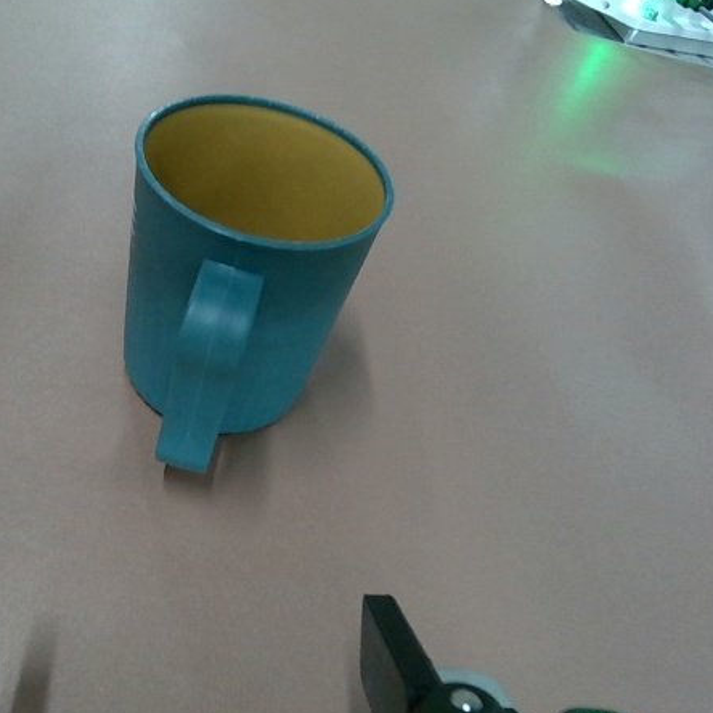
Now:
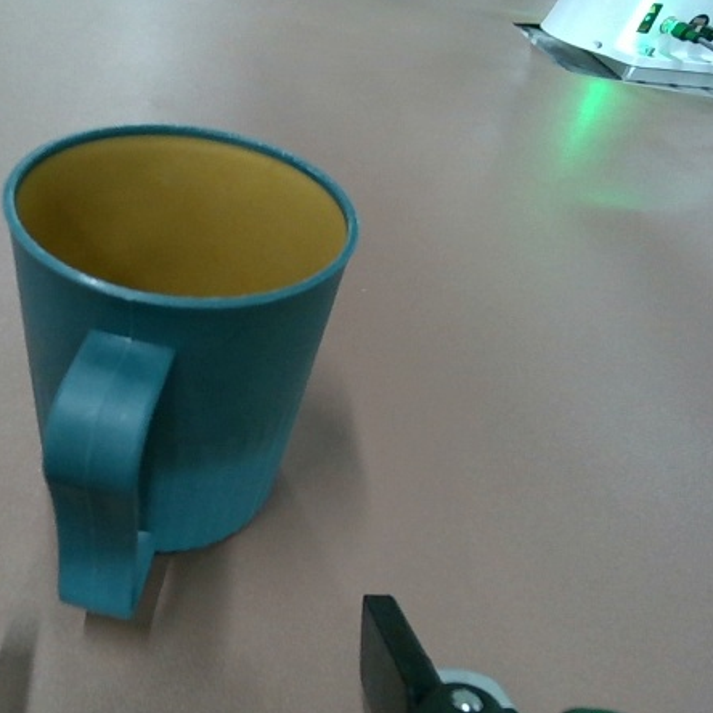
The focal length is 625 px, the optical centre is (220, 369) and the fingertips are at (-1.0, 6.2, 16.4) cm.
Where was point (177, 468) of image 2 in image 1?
[246, 368]
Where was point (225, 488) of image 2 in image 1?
[272, 389]
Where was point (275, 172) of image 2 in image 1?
[328, 141]
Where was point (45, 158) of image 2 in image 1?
[158, 120]
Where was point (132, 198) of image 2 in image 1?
[211, 153]
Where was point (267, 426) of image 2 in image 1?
[309, 342]
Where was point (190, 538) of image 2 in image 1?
[242, 424]
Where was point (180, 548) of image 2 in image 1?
[233, 431]
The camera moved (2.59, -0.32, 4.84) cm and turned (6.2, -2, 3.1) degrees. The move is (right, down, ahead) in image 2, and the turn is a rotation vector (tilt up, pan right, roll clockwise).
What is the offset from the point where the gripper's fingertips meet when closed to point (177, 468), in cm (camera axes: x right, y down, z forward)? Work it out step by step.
In image 1: (246, 368)
Lens distortion: small
Without the rotation = (246, 368) rotated by (-6.2, 2, -3.1) degrees = (270, 434)
Parallax in x = 270 - 177 = 93 px
Pixels from centre = 270 - 220 = 50 px
Depth = (focal length * move right - pixels from centre * move ahead) / parallax = (625 * 2.59 - 50 * 4.84) / 93 = (1618.75 - 242) / 93 = 1376.75 / 93 = 14.8 cm
Right of the camera = (x - centre x) * depth / focal length = (177 - 220) * 14.8 / 625 = -1.0 cm
Down from the camera = (y - centre y) * depth / focal length = (468 - 369) * 14.8 / 625 = 2.3 cm
From the fingertips = (right, down, depth) - fingertips = (-1.0, 2.3, 14.8) - (-1.0, 6.2, 16.4) = (0.0, -3.9, -1.6) cm
Between the fingers? no
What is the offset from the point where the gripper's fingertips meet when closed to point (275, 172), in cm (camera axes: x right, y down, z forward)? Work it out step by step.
In image 1: (328, 141)
Lens distortion: small
Without the rotation = (328, 141) rotated by (-6.2, 2, -3.1) degrees = (336, 208)
Parallax in x = 336 - 275 = 61 px
Pixels from centre = 336 - 220 = 116 px
Depth = (focal length * move right - pixels from centre * move ahead) / parallax = (625 * 2.59 - 116 * 4.84) / 61 = (1618.75 - 561.44) / 61 = 1057.31 / 61 = 17.3 cm
Right of the camera = (x - centre x) * depth / focal length = (275 - 220) * 17.3 / 625 = 1.5 cm
Down from the camera = (y - centre y) * depth / focal length = (172 - 369) * 17.3 / 625 = -5.5 cm
From the fingertips = (right, down, depth) - fingertips = (1.5, -5.5, 17.3) - (-1.0, 6.2, 16.4) = (2.5, -11.7, 0.9) cm
Between the fingers? no
